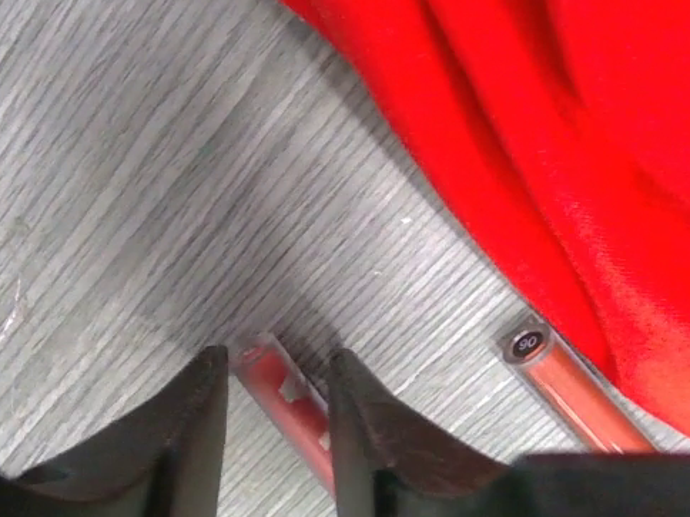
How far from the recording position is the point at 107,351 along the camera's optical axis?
0.475ft

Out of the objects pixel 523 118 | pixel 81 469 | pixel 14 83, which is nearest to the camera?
pixel 81 469

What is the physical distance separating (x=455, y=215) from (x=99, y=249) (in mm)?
80

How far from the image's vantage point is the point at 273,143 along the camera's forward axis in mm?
134

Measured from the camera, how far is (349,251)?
141 millimetres

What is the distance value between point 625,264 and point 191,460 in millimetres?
80

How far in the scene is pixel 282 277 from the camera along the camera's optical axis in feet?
0.47

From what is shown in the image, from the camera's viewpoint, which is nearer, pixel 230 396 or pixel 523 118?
pixel 523 118

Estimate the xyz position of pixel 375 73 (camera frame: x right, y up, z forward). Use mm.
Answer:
(5, 32, 110)

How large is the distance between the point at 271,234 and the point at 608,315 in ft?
0.23

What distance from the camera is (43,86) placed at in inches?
5.00

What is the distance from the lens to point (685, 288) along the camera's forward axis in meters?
0.12

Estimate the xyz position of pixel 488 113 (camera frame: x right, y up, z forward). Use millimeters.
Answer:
(24, 24, 107)

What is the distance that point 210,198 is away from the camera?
5.36 inches

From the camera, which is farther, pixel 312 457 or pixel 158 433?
pixel 312 457

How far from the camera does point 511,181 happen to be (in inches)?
4.72

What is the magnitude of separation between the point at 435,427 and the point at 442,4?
0.218ft

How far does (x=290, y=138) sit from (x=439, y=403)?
0.07 metres

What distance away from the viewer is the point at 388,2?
0.10 metres

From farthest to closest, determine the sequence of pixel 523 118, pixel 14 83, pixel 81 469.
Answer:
pixel 14 83, pixel 523 118, pixel 81 469

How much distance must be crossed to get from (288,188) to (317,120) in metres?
0.02

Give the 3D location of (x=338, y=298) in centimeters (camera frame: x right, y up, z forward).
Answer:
(-0.2, -0.9, 14.5)

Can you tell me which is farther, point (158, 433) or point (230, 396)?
point (230, 396)
